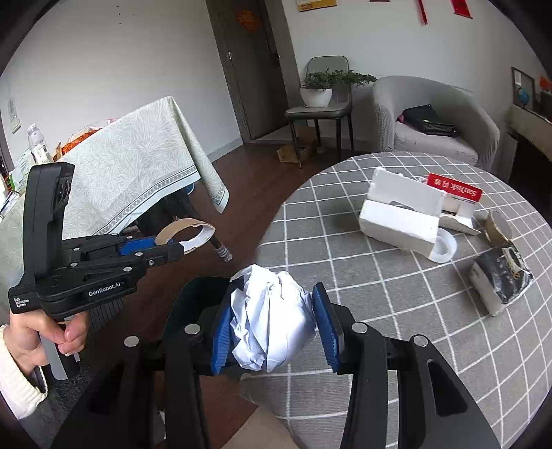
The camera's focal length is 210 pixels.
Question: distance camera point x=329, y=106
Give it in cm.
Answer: 124.0 centimeters

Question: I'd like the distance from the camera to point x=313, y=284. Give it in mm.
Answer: 172 millimeters

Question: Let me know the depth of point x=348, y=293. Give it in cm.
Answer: 15.8 centimeters

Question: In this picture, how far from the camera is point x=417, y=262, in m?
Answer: 0.162 meters

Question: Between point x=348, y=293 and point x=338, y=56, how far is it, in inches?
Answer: 67.3 inches

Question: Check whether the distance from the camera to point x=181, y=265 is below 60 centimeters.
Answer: nope

